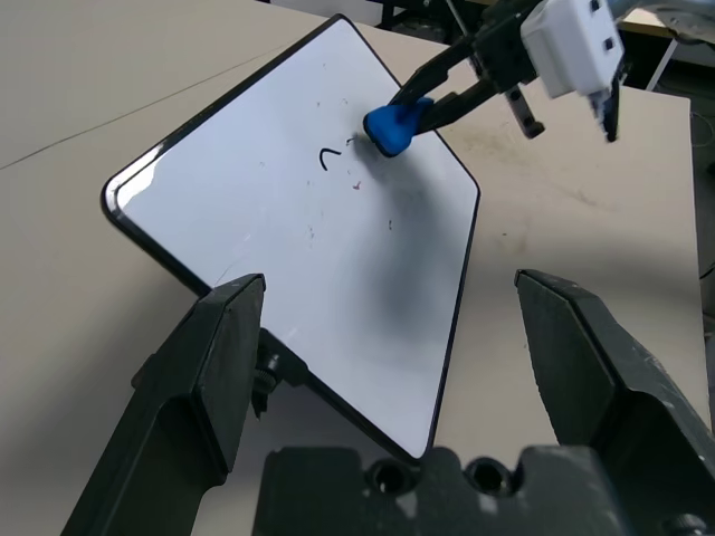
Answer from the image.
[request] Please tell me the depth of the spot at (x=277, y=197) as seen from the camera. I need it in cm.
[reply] approx. 9.3 centimeters
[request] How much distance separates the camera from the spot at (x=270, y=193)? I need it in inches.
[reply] approx. 3.6 inches
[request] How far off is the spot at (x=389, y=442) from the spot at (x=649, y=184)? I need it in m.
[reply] approx. 0.177 meters
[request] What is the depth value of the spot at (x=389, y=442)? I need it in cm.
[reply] approx. 9.0 centimeters
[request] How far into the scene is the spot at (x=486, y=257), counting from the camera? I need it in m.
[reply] approx. 0.154 meters
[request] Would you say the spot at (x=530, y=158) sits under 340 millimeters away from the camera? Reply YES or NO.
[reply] YES
